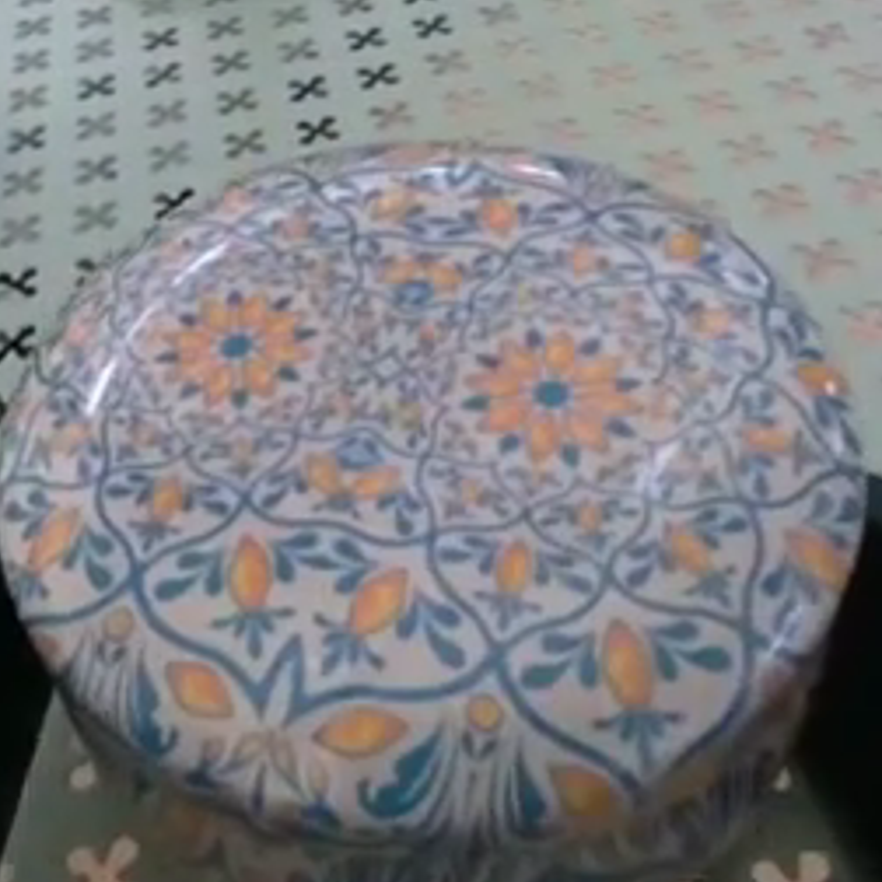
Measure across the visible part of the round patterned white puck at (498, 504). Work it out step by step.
True span ≈ 6.1 cm
Endpoints: (2, 448), (858, 546)
Span in pixels = √((858 − 2)² + (546 − 448)²) = 862 px
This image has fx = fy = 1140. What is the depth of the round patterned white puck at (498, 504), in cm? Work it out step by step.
Distance from the camera = focal length × true span ÷ span in pixels = 1140 × 6.1 ÷ 862 = 8.1 cm
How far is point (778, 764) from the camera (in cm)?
7.6
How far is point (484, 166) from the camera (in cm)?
10.1
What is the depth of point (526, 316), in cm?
8.8
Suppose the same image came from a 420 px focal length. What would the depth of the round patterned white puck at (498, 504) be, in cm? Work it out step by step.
Distance from the camera = focal length × true span ÷ span in pixels = 420 × 6.1 ÷ 862 = 3.0 cm
